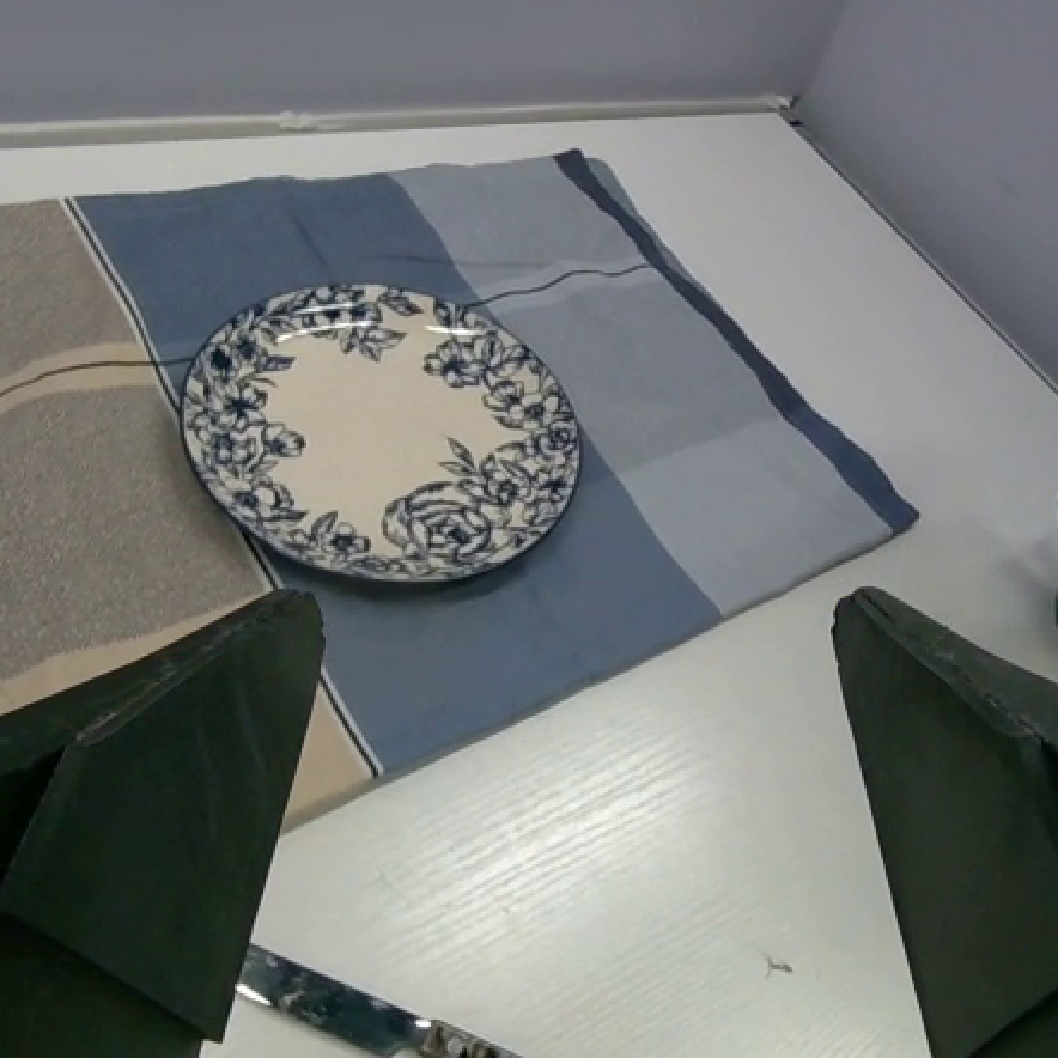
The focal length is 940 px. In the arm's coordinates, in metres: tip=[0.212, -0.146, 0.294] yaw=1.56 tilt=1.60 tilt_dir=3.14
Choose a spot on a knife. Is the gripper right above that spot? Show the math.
Knife: pixel (333, 1008)
Spot straight below the gripper: (373, 1004)
Gap right in the picture: about -0.015 m
Gap up in the picture: about -0.002 m
Picture right, in the arm's axes = (cos(yaw), sin(yaw)) = (cos(1.56), sin(1.56)) = (0.011, 1.000)
Picture up, in the arm's axes = (-sin(yaw), cos(yaw)) = (-1.000, 0.011)
Move = gap right * picture right + gap up * picture up = -0.015 * (0.011, 1.000) + (-0.002) * (-1.000, 0.011) = (0.002, -0.015) m
Goal = tip + move = (0.212, -0.146) + (0.002, -0.015) = (0.214, -0.161) m
Length of the move = sqrt(0.002^2 + (-0.015)^2) = 0.015 m
Lined up (within 0.02 m)? 0.015 < 0.02, so yes
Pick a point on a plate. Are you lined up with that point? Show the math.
Plate: pixel (381, 427)
Spot straight below the gripper: (373, 1004)
Gap right in the picture: about -0.042 m
Gap up in the picture: about 0.290 m
Picture right, in the arm's axes = (cos(yaw), sin(yaw)) = (cos(1.56), sin(1.56)) = (0.011, 1.000)
Picture up, in the arm's axes = (-sin(yaw), cos(yaw)) = (-1.000, 0.011)
Move = gap right * picture right + gap up * picture up = -0.042 * (0.011, 1.000) + 0.290 * (-1.000, 0.011) = (-0.290, -0.039) m
Goal = tip + move = (0.212, -0.146) + (-0.290, -0.039) = (-0.078, -0.185) m
Length of the move = sqrt((-0.290)^2 + (-0.039)^2) = 0.293 m
Lined up (within 0.02 m)? 0.293 >= 0.02, so no
